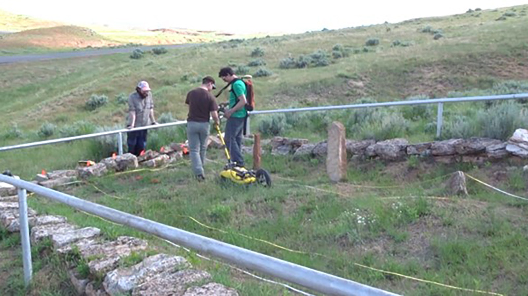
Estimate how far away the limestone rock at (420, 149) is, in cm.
901.6
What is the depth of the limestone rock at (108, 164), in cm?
1086.7
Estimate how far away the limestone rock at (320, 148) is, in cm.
1046.1
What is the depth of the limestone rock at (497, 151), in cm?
823.4
